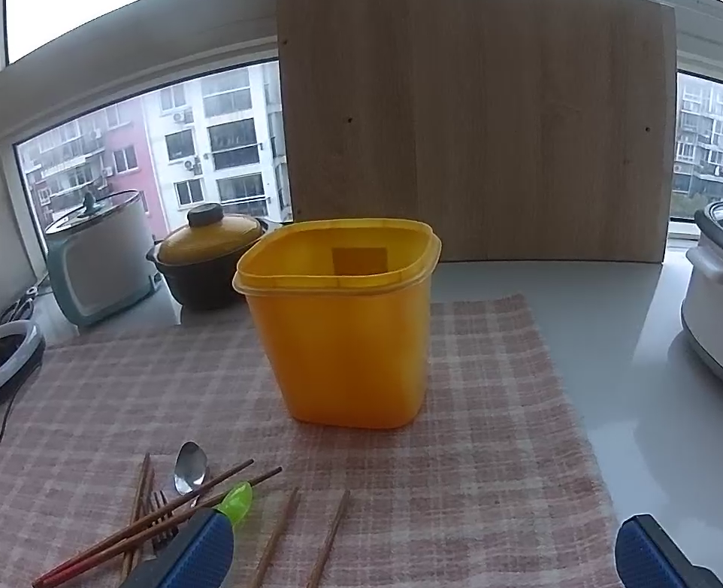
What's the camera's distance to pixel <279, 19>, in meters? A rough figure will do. 0.54
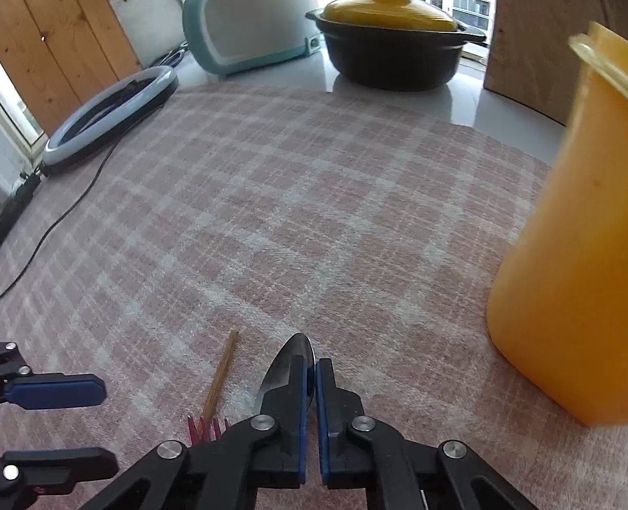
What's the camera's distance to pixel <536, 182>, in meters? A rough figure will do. 0.18
